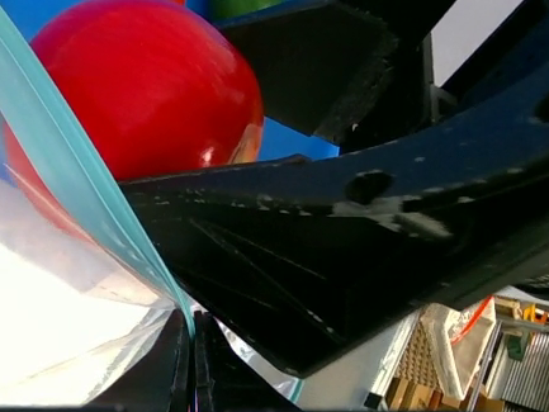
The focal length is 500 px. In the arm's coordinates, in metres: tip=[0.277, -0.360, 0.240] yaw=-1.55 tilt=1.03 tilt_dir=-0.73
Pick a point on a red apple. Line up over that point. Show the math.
Red apple: pixel (165, 99)
Going straight down, the gripper lands at: (195, 317)
Gap right in the picture ≈ -0.009 m
Gap up in the picture ≈ 0.062 m
Picture right, in the arm's axes = (cos(yaw), sin(yaw)) = (cos(-1.55), sin(-1.55)) = (0.021, -1.000)
Picture up, in the arm's axes = (-sin(yaw), cos(yaw)) = (1.000, 0.021)
Move = gap right * picture right + gap up * picture up = -0.009 * (0.021, -1.000) + 0.062 * (1.000, 0.021) = (0.062, 0.010) m
Goal = tip + move = (0.277, -0.360) + (0.062, 0.010) = (0.339, -0.350) m
Distance to move = sqrt(0.062^2 + 0.010^2) = 0.063 m
Lined up to begin with (within 0.02 m)? 0.063 >= 0.02, so no
